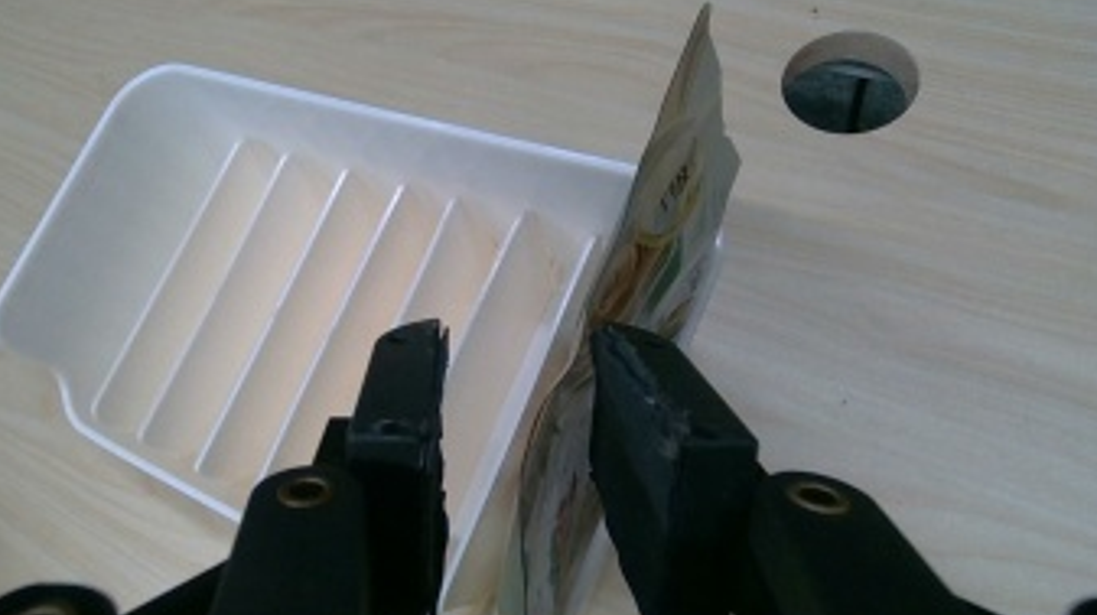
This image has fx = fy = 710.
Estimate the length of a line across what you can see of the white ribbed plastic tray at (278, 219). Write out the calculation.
True size ≈ 14.8 cm
Edge pixels: (220, 513), (357, 106)
Apparent size = √((357 - 220)² + (513 - 106)²) = 429 px
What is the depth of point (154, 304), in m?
0.274
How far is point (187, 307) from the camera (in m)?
0.281
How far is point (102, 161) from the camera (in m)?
0.275
